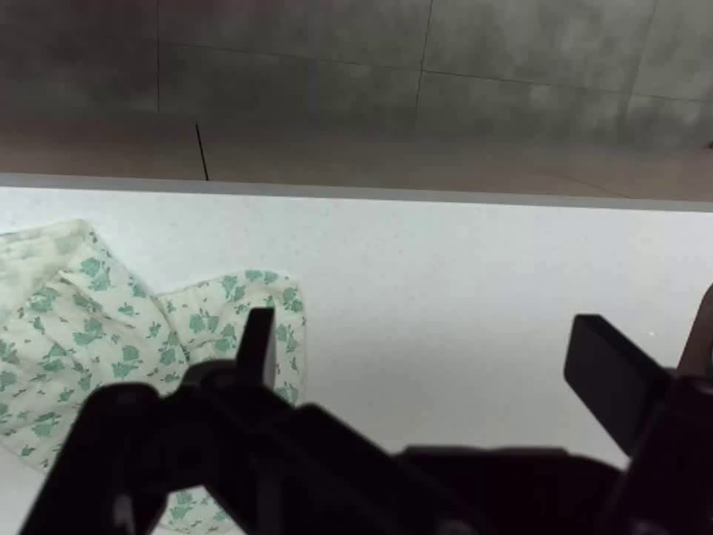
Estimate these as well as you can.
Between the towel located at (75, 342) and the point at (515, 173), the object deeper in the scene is the point at (515, 173).
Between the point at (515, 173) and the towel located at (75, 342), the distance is 500 millimeters.
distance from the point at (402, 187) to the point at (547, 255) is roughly 148 millimeters
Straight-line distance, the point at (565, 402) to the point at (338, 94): 918 millimeters.
